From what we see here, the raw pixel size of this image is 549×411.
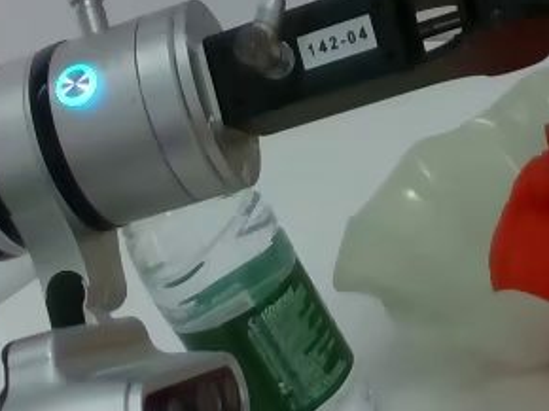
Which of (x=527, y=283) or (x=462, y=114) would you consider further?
(x=462, y=114)

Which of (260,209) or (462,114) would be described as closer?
(260,209)

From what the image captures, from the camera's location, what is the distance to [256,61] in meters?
0.310

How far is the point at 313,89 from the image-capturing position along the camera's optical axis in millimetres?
309

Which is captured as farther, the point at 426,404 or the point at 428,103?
the point at 428,103

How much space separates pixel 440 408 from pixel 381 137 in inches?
13.12

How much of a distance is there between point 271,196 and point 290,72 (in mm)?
476

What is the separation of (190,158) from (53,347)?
63 mm

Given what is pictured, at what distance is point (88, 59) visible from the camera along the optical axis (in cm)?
32.4

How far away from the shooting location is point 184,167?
1.049 ft

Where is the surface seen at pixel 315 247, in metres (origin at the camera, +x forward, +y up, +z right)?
(0.674, -0.025, 0.024)

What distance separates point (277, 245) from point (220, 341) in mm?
44

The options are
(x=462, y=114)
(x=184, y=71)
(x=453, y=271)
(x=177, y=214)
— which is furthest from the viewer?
(x=462, y=114)

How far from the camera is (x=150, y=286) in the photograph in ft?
1.484

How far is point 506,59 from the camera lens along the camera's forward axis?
30.4cm

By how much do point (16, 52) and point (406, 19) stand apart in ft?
2.000

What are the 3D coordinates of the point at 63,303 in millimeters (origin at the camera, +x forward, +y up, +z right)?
(331, -28, -61)

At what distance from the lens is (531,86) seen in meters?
0.572

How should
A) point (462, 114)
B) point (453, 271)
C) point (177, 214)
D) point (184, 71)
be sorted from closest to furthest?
point (184, 71)
point (177, 214)
point (453, 271)
point (462, 114)

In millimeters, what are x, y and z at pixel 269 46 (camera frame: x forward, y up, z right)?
(308, 43, -1)

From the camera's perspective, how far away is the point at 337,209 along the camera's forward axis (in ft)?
2.321

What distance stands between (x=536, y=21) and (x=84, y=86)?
123mm

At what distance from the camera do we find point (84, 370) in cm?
30.6
